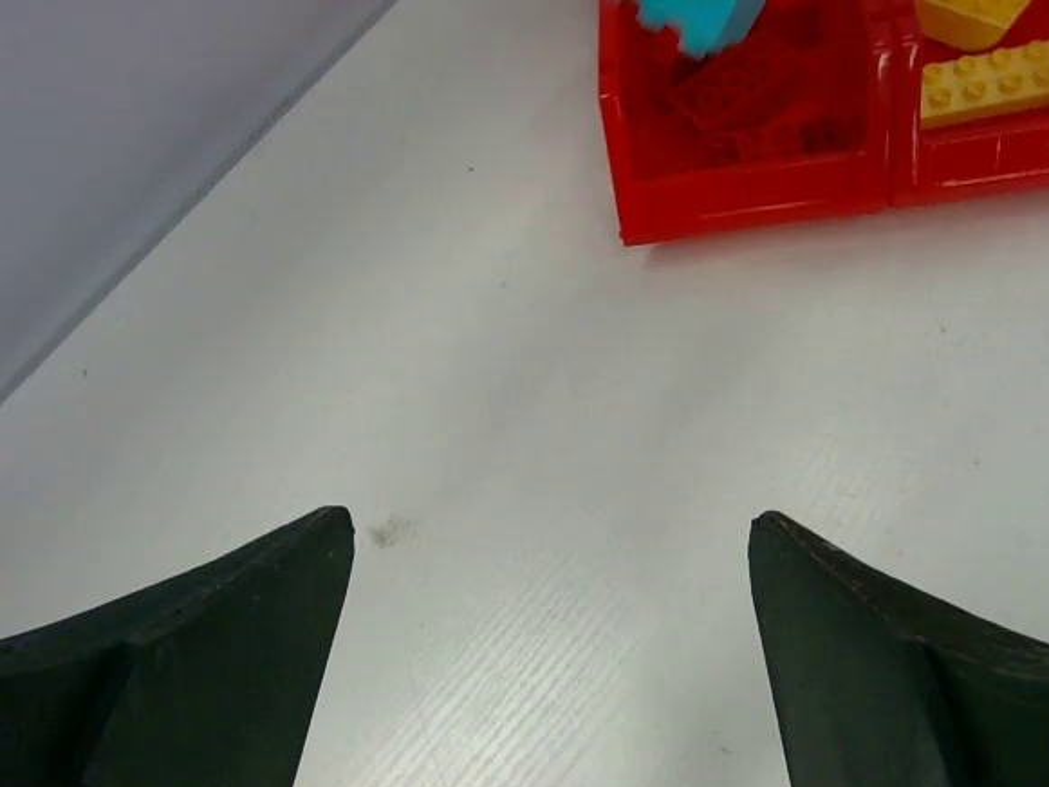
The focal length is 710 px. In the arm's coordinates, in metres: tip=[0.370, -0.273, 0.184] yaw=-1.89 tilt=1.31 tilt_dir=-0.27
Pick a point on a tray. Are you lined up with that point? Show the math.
Tray: at (759, 197)
Going straight down, the gripper lands at: (633, 640)
Offset right in the image ≈ 0.068 m
Offset up in the image ≈ 0.185 m
Image right, in the arm's axes = (cos(yaw), sin(yaw)) = (cos(-1.89), sin(-1.89)) = (-0.314, -0.949)
Image up, in the arm's axes = (-sin(yaw), cos(yaw)) = (0.949, -0.314)
Move = offset right * image right + offset up * image up = 0.068 * (-0.314, -0.949) + 0.185 * (0.949, -0.314) = (0.154, -0.123) m
Target = tip + move = (0.370, -0.273) + (0.154, -0.123) = (0.524, -0.396) m
Length of the move = sqrt(0.154^2 + (-0.123)^2) = 0.197 m
Lined up (within 0.02 m)? 0.197 >= 0.02, so no
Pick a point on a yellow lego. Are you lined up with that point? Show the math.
Yellow lego: at (1011, 76)
Going straight down, the gripper lands at: (633, 640)
Offset right in the image ≈ 0.195 m
Offset up in the image ≈ 0.253 m
Image right, in the arm's axes = (cos(yaw), sin(yaw)) = (cos(-1.89), sin(-1.89)) = (-0.314, -0.949)
Image up, in the arm's axes = (-sin(yaw), cos(yaw)) = (0.949, -0.314)
Move = offset right * image right + offset up * image up = 0.195 * (-0.314, -0.949) + 0.253 * (0.949, -0.314) = (0.179, -0.264) m
Target = tip + move = (0.370, -0.273) + (0.179, -0.264) = (0.549, -0.537) m
Length of the move = sqrt(0.179^2 + (-0.264)^2) = 0.319 m
Lined up (within 0.02 m)? 0.319 >= 0.02, so no
